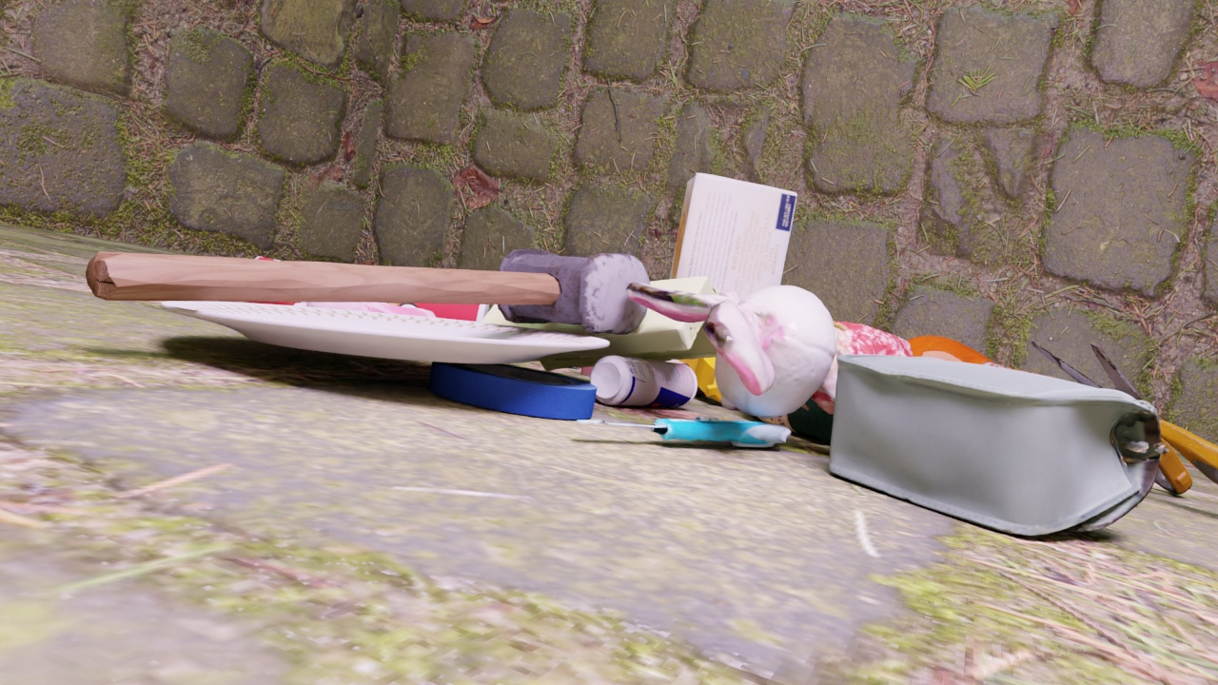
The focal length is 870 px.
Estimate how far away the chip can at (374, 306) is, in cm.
81.3
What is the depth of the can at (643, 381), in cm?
60.1
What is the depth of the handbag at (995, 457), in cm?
42.2
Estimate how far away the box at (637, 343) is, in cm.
65.7
